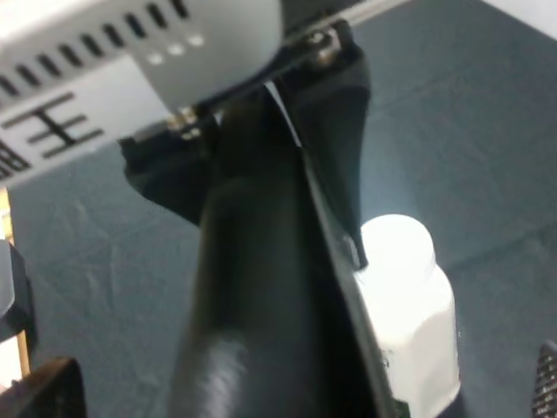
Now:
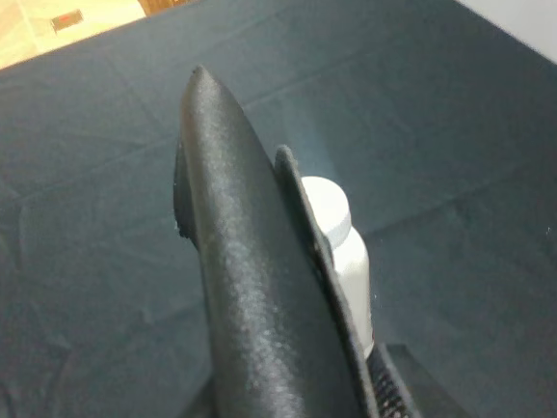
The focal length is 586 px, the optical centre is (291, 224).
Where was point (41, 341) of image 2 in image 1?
[133, 378]
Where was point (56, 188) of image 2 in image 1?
[142, 228]
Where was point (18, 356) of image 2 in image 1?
[112, 393]
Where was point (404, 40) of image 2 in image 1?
[476, 66]
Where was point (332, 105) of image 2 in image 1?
[405, 136]
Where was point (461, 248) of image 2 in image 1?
[548, 282]
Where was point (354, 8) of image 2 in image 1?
[423, 36]
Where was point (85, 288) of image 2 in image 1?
[171, 325]
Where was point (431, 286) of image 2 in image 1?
[517, 322]
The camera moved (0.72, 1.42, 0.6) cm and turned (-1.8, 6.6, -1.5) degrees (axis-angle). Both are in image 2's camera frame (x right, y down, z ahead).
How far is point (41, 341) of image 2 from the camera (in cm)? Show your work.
In image 1: (133, 378)
Lens distortion: small
With the camera's turn undone = (133, 378) rotated by (1.8, -6.6, 1.5) degrees = (56, 359)
Shift in y = 359 - 341 = 18 px
Pixels from centre = 359 - 224 = 135 px
Depth = (focal length · move down - pixels from centre · move ahead) / shift = (586 · 1.42 - 135 · 0.6) / 18 = (832.12 - 81) / 18 = 751.12 / 18 = 41.7 cm
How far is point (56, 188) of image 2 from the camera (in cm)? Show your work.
In image 1: (142, 228)
Lens distortion: small
With the camera's turn undone = (142, 228) rotated by (1.8, -6.6, 1.5) degrees = (68, 204)
Shift in y = 204 - 188 = 16 px
Pixels from centre = 204 - 224 = -20 px
Depth = (focal length · move down - pixels from centre · move ahead) / shift = (586 · 1.42 - (-20) · 0.6) / 16 = (832.12 - (-12)) / 16 = 844.12 / 16 = 52.8 cm
